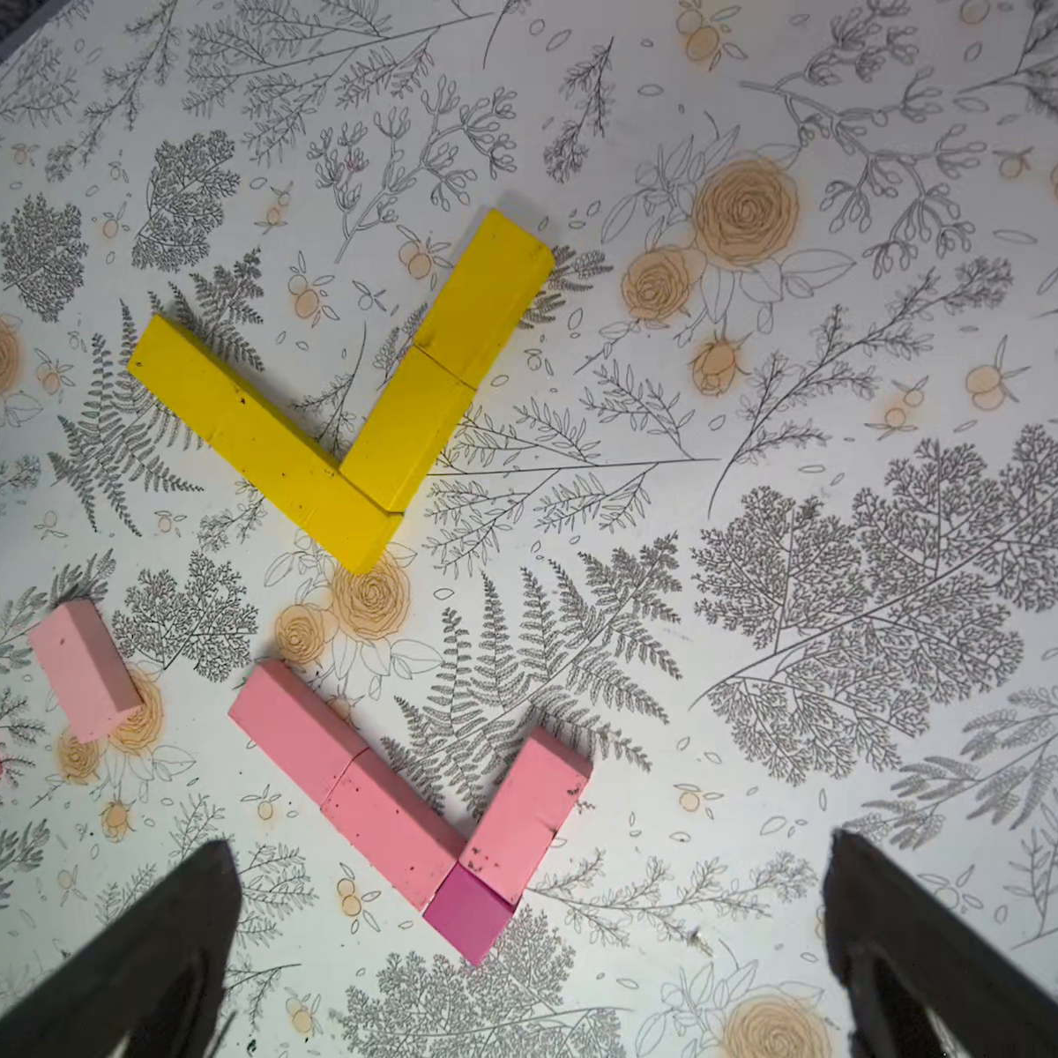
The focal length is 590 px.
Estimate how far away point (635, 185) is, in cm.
24.5
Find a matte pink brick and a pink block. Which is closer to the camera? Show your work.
Matte pink brick: pixel (467, 912), depth ≈ 24.8 cm
Pink block: pixel (79, 659), depth ≈ 29.6 cm
Comparison: 24.8 < 29.6
Answer: matte pink brick
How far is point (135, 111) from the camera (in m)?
0.30
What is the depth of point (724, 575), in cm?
23.7
